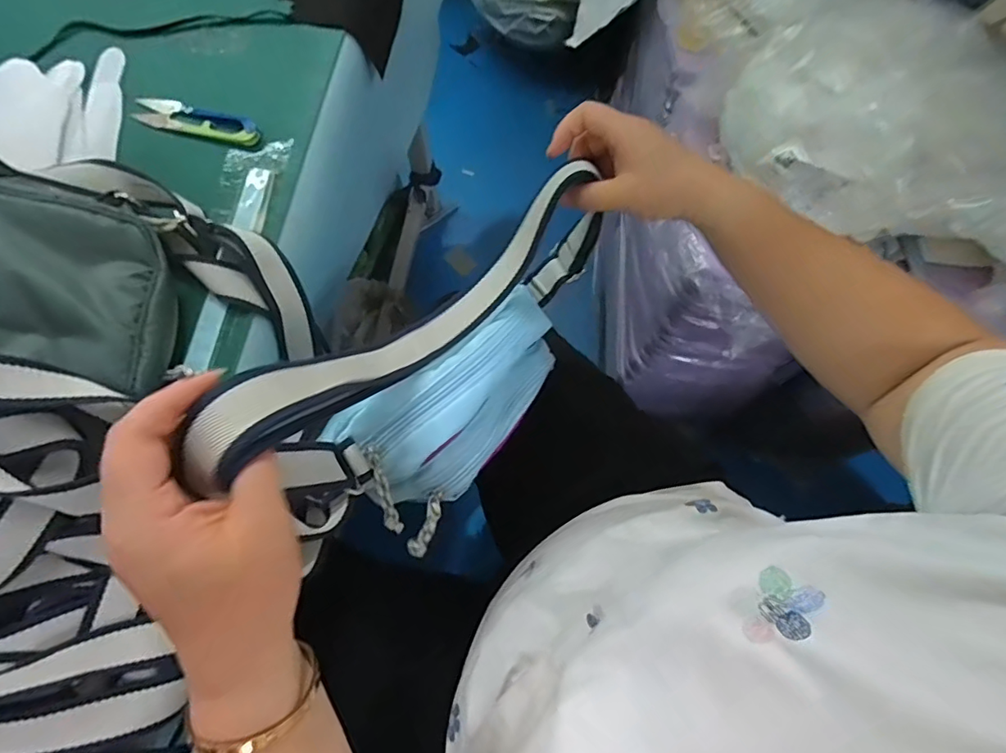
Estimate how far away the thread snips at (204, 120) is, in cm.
45.5
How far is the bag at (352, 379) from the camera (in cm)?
38.3
